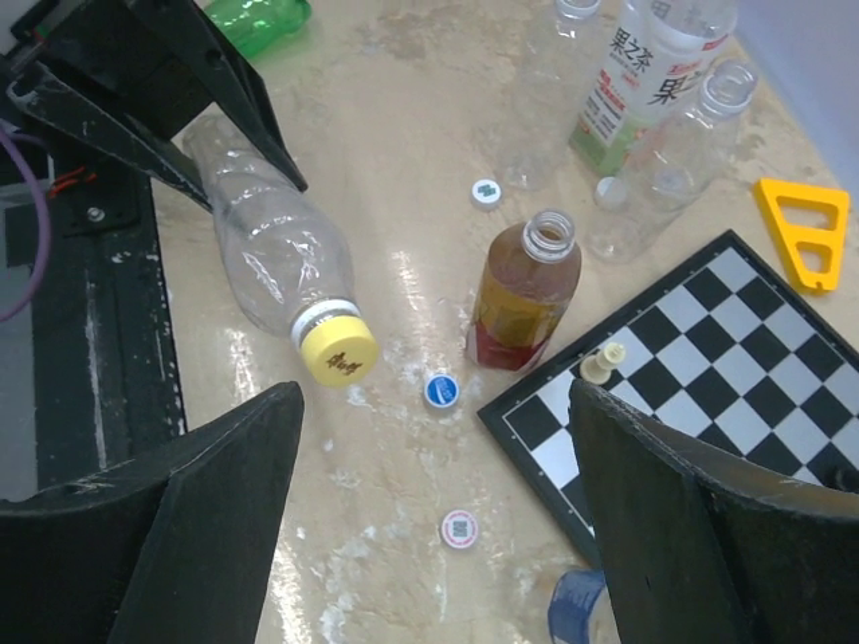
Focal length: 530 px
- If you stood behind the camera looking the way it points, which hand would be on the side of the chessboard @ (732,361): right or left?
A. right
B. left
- A
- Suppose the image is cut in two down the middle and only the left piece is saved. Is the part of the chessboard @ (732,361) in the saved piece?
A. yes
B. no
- B
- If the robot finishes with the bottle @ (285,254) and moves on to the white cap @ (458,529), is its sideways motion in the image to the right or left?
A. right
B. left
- A
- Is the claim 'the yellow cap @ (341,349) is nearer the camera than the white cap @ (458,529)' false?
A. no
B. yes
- A
